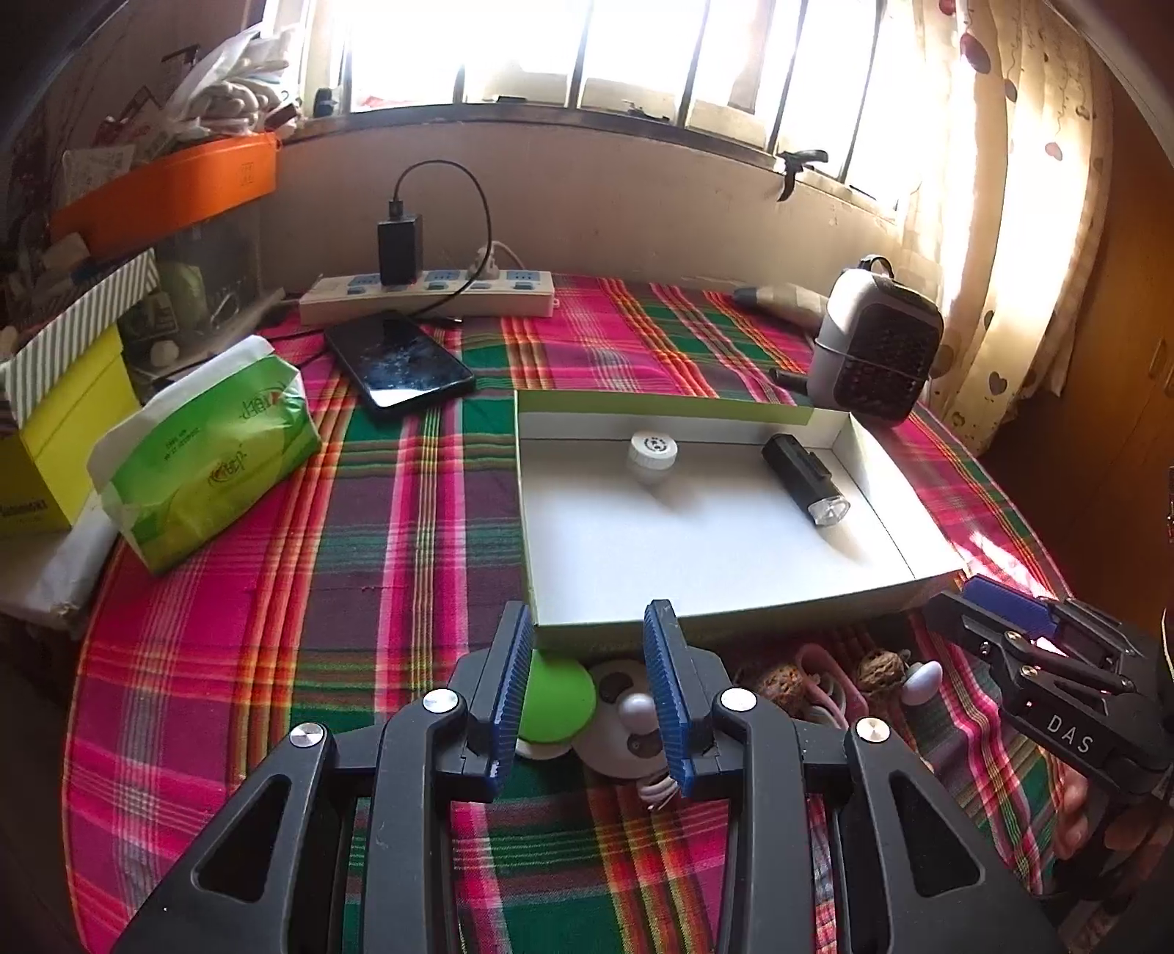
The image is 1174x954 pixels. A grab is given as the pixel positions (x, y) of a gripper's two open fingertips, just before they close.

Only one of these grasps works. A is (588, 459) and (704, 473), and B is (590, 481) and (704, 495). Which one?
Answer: A

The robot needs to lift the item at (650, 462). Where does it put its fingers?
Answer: [[608, 454], [688, 478]]

